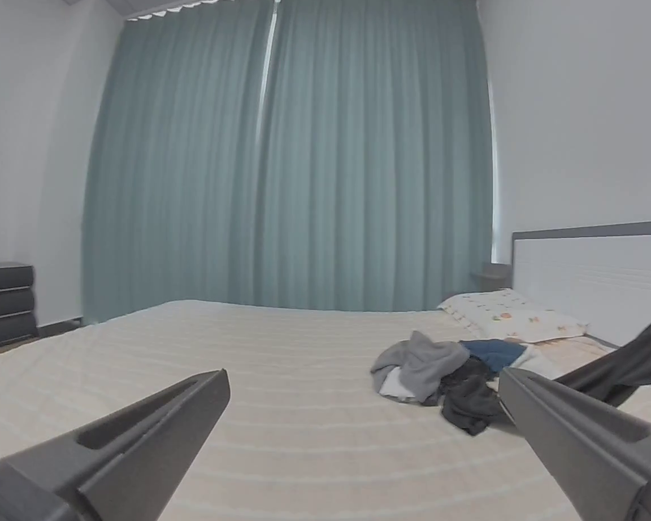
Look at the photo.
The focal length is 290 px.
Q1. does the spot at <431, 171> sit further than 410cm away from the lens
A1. no

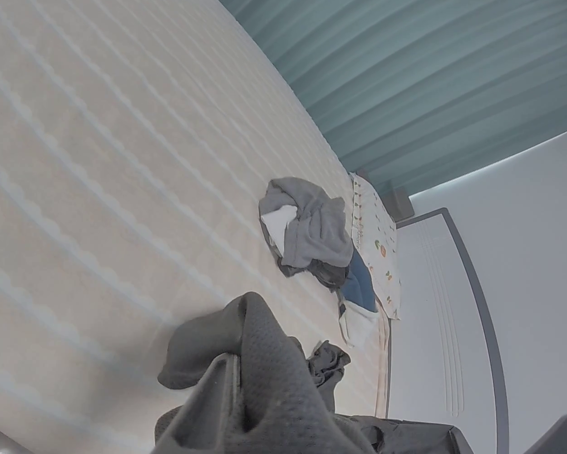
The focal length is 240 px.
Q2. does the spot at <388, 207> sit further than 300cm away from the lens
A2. no

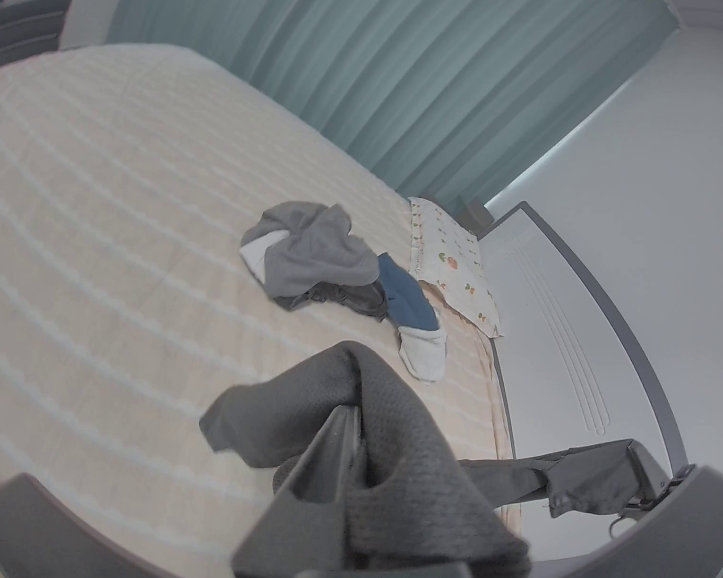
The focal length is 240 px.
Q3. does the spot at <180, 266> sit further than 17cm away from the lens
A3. yes

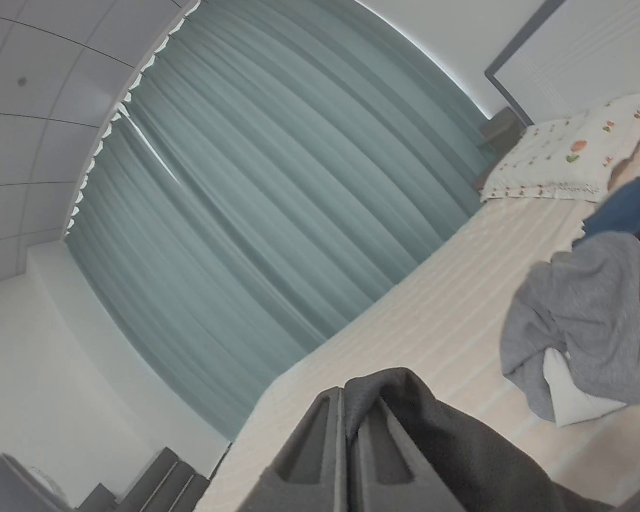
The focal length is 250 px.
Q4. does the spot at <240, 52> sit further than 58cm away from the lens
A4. yes

